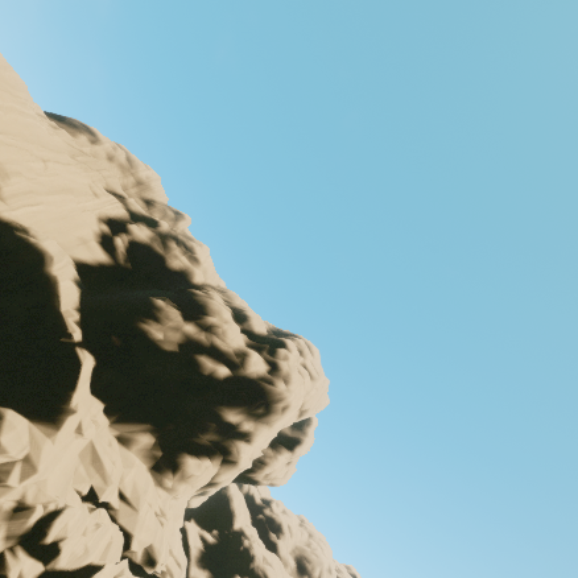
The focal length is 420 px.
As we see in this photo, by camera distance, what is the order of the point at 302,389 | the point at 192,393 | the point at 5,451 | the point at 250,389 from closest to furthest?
1. the point at 5,451
2. the point at 192,393
3. the point at 250,389
4. the point at 302,389

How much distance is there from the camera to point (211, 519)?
4388cm

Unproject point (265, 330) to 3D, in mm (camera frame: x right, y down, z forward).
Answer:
(-1789, 3035, 30149)

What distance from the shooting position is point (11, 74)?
2560 cm

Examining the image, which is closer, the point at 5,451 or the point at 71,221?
the point at 5,451

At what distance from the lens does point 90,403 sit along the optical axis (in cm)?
1936

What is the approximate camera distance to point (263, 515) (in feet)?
166

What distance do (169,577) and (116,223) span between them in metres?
23.3

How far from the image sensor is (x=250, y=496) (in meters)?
52.3

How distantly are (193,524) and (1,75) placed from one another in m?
40.5

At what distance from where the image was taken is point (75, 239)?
26769mm

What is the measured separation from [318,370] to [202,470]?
12.8 meters

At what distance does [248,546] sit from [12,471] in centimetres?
3372

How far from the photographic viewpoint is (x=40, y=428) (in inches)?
653

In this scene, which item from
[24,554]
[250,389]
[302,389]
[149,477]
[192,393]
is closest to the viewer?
[24,554]

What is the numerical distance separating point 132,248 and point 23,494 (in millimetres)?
19567

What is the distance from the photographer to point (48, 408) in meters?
17.3

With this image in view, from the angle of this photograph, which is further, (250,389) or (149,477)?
(250,389)

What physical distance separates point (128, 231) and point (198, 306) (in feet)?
30.9

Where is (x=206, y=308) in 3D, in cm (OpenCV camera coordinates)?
(-536, 126, 2658)

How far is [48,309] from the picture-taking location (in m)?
19.9

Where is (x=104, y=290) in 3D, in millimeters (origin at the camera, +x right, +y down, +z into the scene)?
(-11388, 163, 25311)

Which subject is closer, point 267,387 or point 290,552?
point 267,387
